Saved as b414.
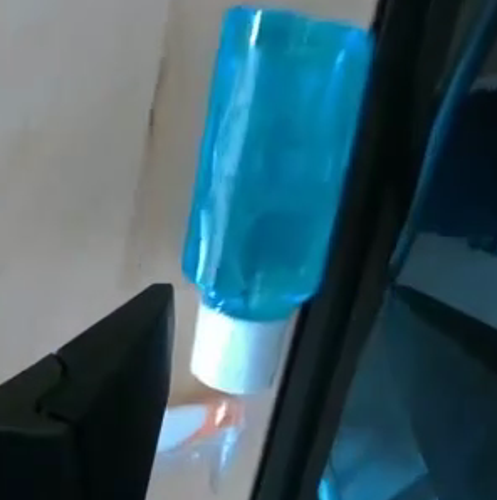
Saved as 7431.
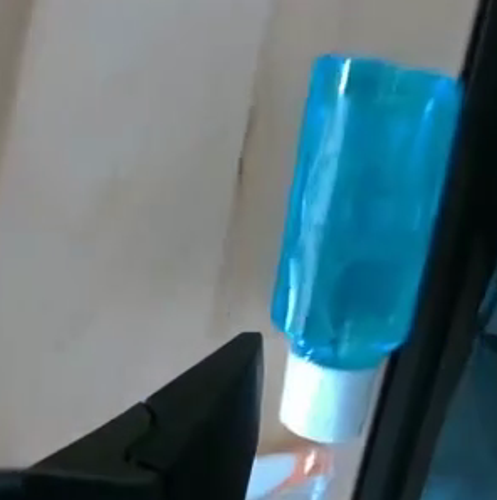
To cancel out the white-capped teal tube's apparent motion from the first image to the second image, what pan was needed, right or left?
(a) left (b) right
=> (b) right
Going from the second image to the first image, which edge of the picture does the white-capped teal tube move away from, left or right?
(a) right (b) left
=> (a) right
